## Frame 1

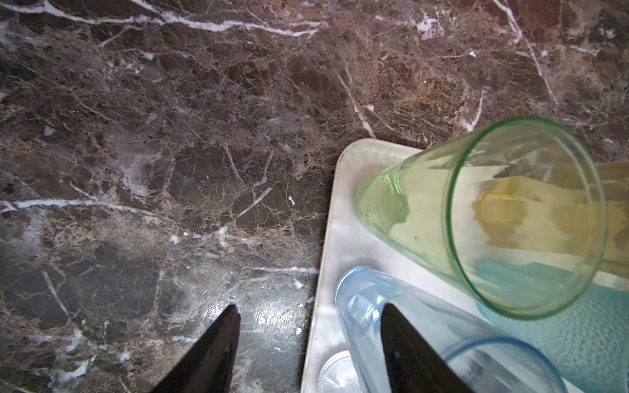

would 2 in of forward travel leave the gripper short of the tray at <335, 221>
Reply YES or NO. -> YES
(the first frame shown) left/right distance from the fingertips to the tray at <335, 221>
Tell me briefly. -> Roughly 1 in right.
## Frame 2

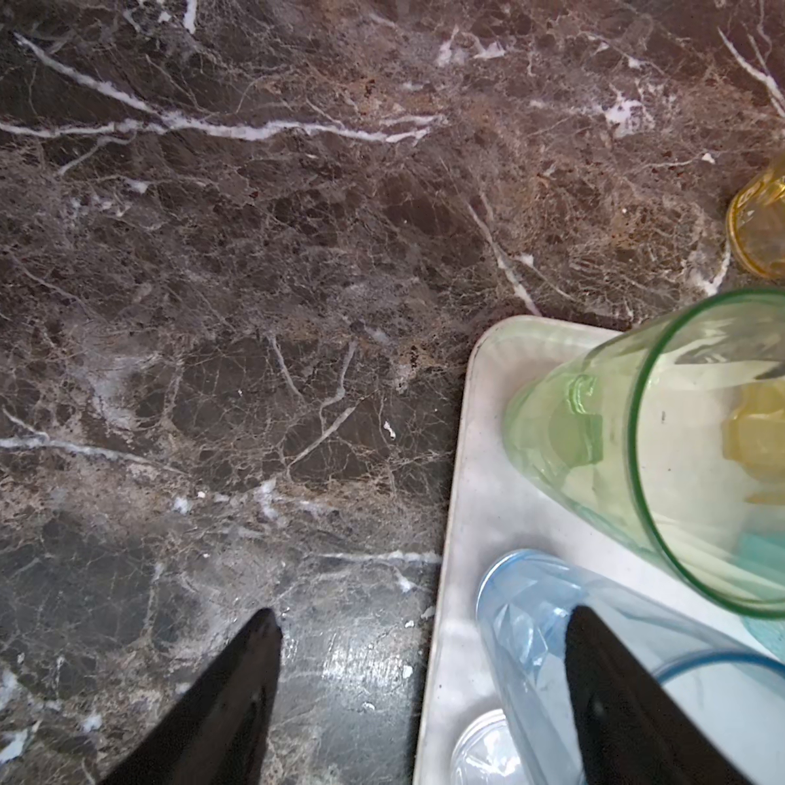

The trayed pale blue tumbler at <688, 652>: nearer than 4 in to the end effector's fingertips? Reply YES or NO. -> YES
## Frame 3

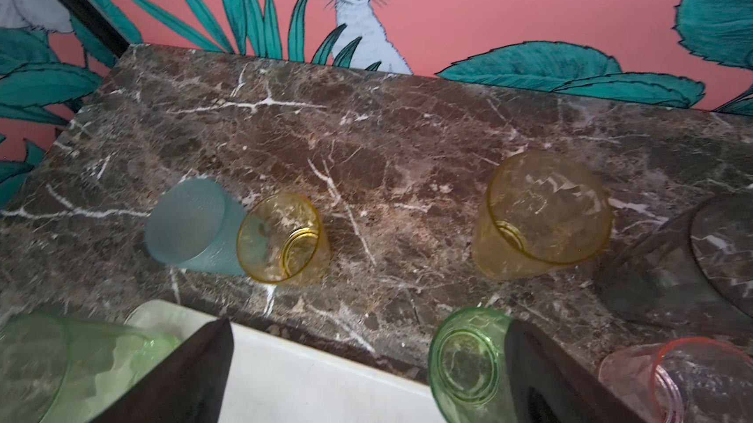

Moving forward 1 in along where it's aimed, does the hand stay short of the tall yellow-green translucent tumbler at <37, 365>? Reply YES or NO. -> YES
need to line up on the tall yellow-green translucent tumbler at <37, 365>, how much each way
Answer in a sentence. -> Slide 9 in left and 5 in down.
